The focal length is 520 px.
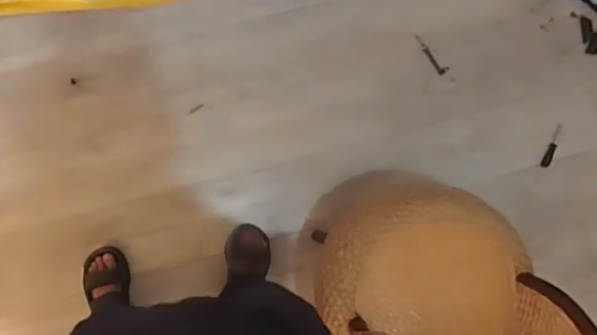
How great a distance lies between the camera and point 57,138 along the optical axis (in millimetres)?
1291

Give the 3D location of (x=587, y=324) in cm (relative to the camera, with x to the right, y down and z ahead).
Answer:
(55.7, 30.6, 107.2)

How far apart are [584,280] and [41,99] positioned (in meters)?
1.636

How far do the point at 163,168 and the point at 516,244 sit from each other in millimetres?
888

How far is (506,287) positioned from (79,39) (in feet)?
3.796

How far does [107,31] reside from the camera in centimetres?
125.0

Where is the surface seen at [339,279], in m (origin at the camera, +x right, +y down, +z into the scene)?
(0.083, 0.236, 1.117)

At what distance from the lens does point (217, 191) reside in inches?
57.54

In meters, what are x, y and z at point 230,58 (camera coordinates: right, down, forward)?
(-0.186, -0.294, 1.383)

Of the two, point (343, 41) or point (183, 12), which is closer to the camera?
point (183, 12)

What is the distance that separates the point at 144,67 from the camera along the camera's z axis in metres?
1.313

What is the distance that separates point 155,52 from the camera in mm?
1308

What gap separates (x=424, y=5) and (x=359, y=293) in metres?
0.840

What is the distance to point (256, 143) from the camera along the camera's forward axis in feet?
4.818

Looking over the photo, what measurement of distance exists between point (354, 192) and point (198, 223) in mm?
451

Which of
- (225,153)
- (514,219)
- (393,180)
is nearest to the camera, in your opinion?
(393,180)

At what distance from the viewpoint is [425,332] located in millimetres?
1175

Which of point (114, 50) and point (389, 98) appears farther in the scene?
point (389, 98)

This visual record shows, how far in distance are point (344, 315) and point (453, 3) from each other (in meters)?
0.928

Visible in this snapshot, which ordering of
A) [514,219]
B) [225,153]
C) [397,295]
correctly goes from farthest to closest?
1. [514,219]
2. [225,153]
3. [397,295]

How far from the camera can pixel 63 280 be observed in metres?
1.311

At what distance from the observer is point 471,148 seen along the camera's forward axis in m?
1.595

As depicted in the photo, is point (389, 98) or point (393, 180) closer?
point (393, 180)
